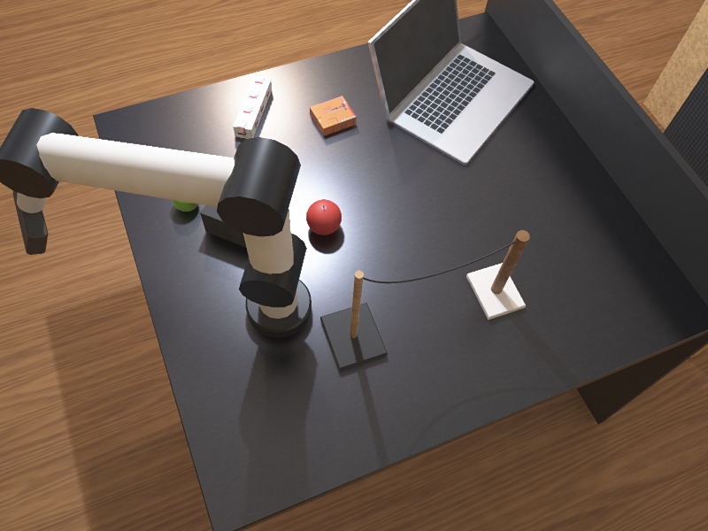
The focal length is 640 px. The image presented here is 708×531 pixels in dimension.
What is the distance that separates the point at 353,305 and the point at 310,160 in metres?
0.49

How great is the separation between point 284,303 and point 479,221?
528 mm

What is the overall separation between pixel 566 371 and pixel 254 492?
652mm

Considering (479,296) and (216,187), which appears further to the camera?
(479,296)

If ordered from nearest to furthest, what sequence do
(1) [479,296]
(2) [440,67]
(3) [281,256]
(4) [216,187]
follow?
(4) [216,187]
(3) [281,256]
(1) [479,296]
(2) [440,67]

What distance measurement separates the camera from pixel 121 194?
1465mm

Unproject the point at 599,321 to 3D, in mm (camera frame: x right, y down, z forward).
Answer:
(516, 118, 1352)

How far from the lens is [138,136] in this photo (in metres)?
1.55

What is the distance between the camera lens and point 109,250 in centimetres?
222.1

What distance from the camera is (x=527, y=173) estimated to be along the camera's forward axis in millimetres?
1539

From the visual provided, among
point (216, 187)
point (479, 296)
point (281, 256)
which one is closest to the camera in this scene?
point (216, 187)

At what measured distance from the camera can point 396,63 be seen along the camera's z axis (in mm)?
1540

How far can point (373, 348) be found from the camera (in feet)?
4.22

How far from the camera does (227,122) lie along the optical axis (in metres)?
1.58

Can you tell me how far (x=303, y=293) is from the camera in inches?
51.92

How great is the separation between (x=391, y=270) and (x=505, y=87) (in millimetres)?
623

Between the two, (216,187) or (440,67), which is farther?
(440,67)

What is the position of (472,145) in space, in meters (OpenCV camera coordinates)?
(0.286, -0.291, 1.559)

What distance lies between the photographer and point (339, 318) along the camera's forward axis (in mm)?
1316

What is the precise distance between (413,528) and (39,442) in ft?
3.67

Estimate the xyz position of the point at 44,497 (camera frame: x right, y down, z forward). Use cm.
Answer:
(-87.4, 65.7, 181.9)

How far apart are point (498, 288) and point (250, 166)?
633mm

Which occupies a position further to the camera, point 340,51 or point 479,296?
point 340,51
